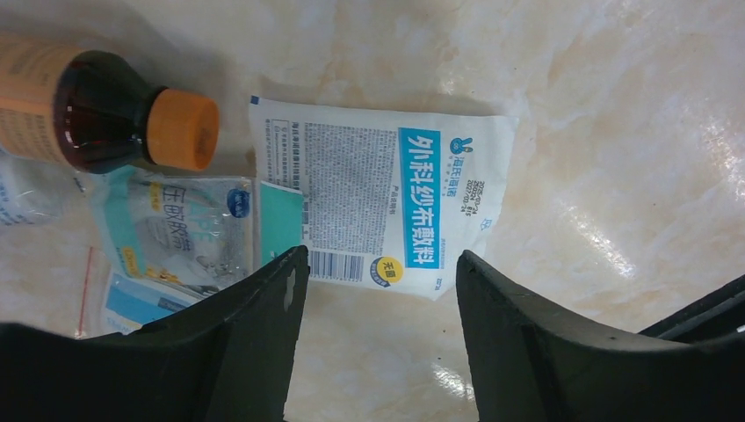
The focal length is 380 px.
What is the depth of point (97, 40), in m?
0.149
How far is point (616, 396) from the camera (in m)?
0.052
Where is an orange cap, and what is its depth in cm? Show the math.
Position in the image: (184, 114)
Opposite edges: (175, 166), (189, 93)
Apparent size = sqrt((189 - 175)^2 + (166 - 93)^2) = 74 px
Actual size: about 2.7 cm
Distance from the camera = focal length * actual size / apparent size = 380 * 2.7 / 74 = 13.9 cm
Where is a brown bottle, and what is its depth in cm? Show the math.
Position in the image: (89, 119)
Opposite edges: (92, 172), (114, 55)
Apparent size = sqrt((114 - 92)^2 + (172 - 55)^2) = 119 px
Actual size: about 4.3 cm
Distance from the camera = focal length * actual size / apparent size = 380 * 4.3 / 119 = 13.7 cm
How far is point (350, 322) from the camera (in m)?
0.232
